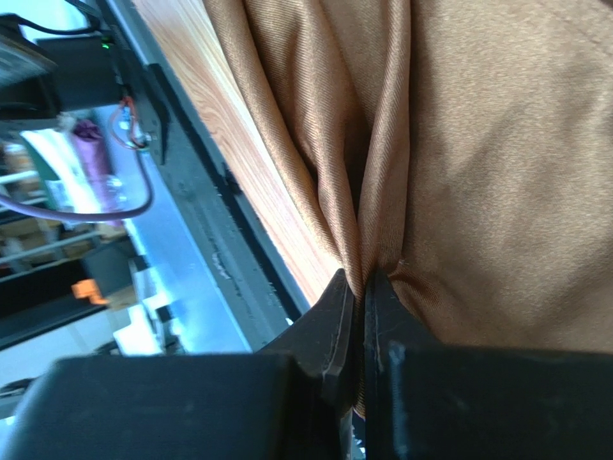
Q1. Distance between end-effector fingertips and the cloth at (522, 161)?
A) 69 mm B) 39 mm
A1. A

